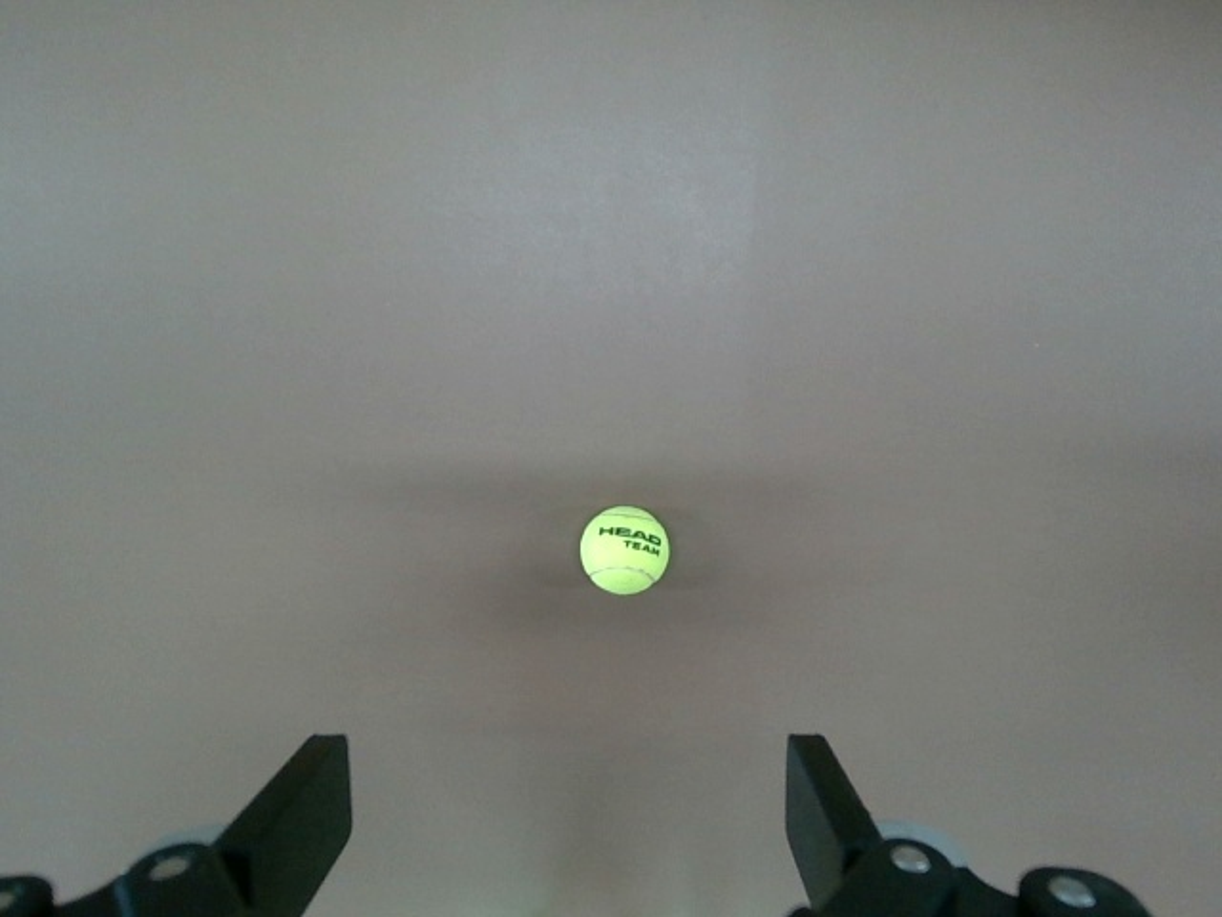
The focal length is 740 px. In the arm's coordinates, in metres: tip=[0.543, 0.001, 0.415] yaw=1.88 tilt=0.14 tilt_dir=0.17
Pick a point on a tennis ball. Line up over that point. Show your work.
Tennis ball: pixel (625, 545)
Spot straight below the gripper: (613, 426)
Offset right in the picture ≈ 0.008 m
Offset up in the picture ≈ -0.077 m
Picture right, in the arm's axes = (cos(yaw), sin(yaw)) = (cos(1.88), sin(1.88)) = (-0.304, 0.953)
Picture up, in the arm's axes = (-sin(yaw), cos(yaw)) = (-0.953, -0.304)
Move = offset right × picture right + offset up × picture up = 0.008 × (-0.304, 0.953) + (-0.077) × (-0.953, -0.304) = (0.071, 0.031) m
Target = tip + move = (0.543, 0.001) + (0.071, 0.031) = (0.614, 0.032) m
Length of the move = √(0.071² + 0.031²) = 0.077 m
Lined up already (within 0.02 m)? 0.077 ≥ 0.02, so no
